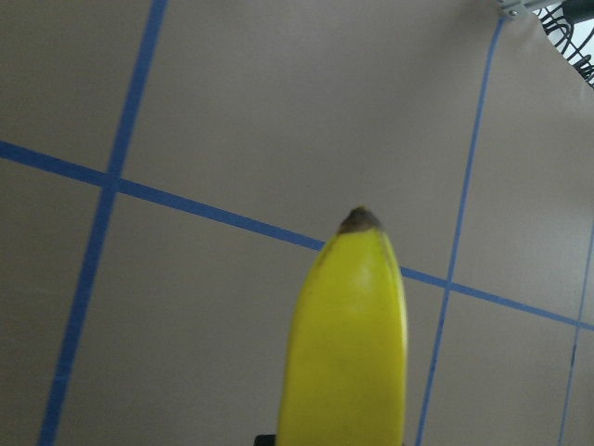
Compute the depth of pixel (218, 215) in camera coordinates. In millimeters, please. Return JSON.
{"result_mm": 350}
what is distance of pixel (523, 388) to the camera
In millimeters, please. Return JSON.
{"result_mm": 650}
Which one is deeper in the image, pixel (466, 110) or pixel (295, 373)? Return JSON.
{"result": "pixel (466, 110)"}
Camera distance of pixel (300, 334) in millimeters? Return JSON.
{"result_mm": 117}
